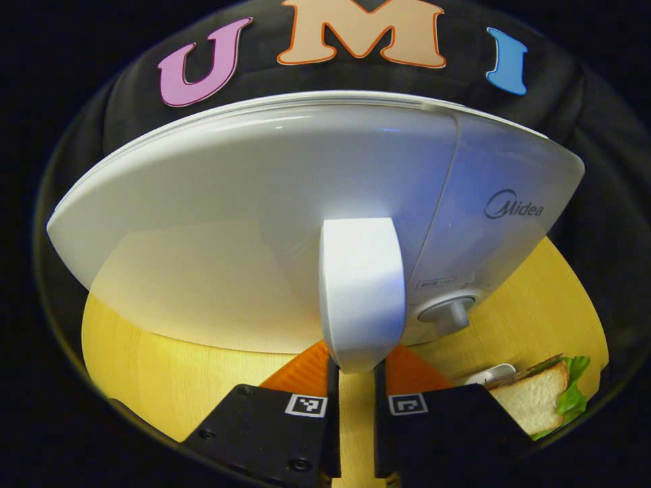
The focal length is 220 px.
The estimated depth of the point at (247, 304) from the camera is 11 centimetres.
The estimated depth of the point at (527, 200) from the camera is 5 centimetres.
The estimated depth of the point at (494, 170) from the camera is 5 centimetres.
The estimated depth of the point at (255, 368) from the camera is 20 centimetres.
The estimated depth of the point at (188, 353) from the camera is 21 centimetres.
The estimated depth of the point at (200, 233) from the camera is 7 centimetres.
